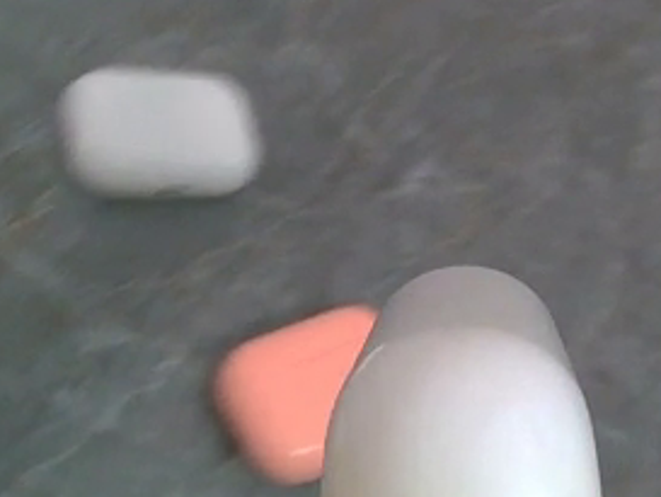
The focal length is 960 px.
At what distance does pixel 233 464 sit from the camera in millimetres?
281

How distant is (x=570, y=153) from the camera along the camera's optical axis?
41.6 cm

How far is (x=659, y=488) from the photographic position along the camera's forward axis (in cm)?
32.9

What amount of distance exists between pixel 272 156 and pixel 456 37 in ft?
0.425

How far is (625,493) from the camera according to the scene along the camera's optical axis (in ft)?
1.056

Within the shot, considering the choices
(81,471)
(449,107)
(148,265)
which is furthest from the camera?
(449,107)

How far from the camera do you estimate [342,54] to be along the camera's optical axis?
0.396 metres

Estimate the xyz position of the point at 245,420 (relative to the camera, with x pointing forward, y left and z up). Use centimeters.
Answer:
(27.3, 2.3, -4.8)

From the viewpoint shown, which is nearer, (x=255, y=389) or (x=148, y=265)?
(x=255, y=389)

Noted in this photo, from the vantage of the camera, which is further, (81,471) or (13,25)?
(13,25)

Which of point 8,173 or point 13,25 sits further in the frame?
point 13,25

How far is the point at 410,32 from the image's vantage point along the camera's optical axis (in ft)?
1.383

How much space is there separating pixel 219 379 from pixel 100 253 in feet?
0.186

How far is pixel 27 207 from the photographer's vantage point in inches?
11.97

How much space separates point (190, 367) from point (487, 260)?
12.6 cm

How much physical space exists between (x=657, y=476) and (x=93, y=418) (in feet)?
0.633

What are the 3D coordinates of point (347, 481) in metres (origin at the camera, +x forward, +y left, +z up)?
(0.071, -0.001, -0.017)

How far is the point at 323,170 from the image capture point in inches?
14.03

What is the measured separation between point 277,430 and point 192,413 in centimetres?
2.9

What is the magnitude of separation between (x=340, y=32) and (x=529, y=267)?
12.9cm

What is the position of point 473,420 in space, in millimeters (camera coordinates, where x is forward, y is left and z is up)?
(68, -10, -12)

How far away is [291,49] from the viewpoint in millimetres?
387

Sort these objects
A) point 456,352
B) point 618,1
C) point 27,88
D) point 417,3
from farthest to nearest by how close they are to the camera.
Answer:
point 618,1 > point 417,3 > point 27,88 > point 456,352
